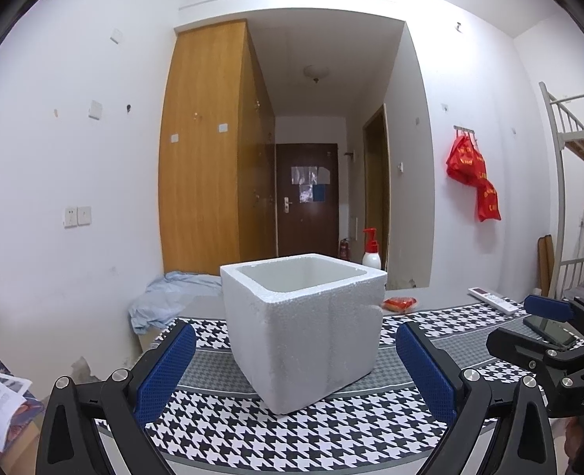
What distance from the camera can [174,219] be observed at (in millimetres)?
1514

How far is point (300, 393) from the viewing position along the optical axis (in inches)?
9.53

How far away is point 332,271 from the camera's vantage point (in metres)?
0.374

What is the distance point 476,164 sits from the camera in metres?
1.183

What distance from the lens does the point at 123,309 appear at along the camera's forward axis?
1.058m

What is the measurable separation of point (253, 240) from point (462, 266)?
1.670 m

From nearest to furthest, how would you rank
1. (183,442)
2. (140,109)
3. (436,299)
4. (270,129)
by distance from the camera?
(183,442) → (436,299) → (140,109) → (270,129)

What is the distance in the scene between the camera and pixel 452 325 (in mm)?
419

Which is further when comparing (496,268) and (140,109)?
(496,268)

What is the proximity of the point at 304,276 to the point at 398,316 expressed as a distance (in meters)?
0.263

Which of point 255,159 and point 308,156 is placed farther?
point 308,156

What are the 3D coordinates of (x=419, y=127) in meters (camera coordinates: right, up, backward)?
(0.908, 0.806, -1.438)

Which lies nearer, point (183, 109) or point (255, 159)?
point (183, 109)

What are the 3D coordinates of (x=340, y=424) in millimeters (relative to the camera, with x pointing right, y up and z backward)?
(57, -219, -218)

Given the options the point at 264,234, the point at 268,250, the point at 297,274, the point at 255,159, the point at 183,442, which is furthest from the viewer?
the point at 268,250

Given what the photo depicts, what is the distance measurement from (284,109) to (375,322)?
3.897 meters

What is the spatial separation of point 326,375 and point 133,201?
1420mm

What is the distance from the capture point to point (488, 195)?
123.3cm

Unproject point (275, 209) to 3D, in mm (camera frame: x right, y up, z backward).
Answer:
(-273, 463, -4000)

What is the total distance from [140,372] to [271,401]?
221 mm

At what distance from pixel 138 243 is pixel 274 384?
138.5 cm

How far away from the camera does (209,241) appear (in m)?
1.527

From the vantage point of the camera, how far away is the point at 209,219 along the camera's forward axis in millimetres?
1508
